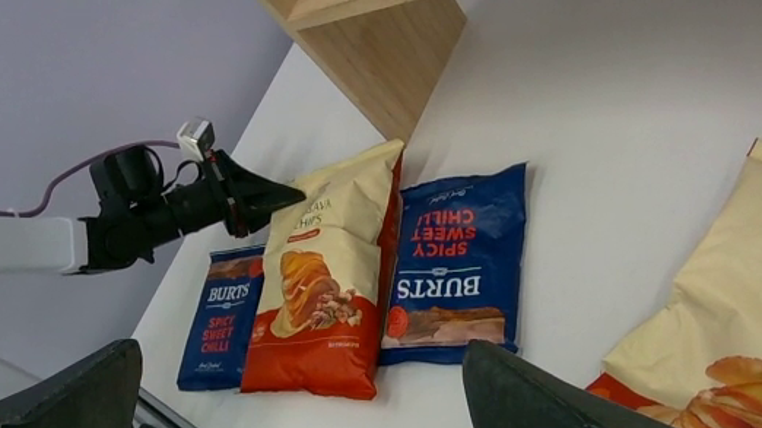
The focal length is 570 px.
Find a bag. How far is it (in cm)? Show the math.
Location: (332, 243)
Endpoints: (309, 390), (339, 162)
Apparent size = sqrt((339 - 309)^2 + (390 - 162)^2) = 230 px
Physical size ≈ 25.7 cm
Depth = focal length * physical size / apparent size = 570 * 25.7 / 230 = 63.7 cm
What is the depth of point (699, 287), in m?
0.359
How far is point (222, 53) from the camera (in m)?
0.973
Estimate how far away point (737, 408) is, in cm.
32.5
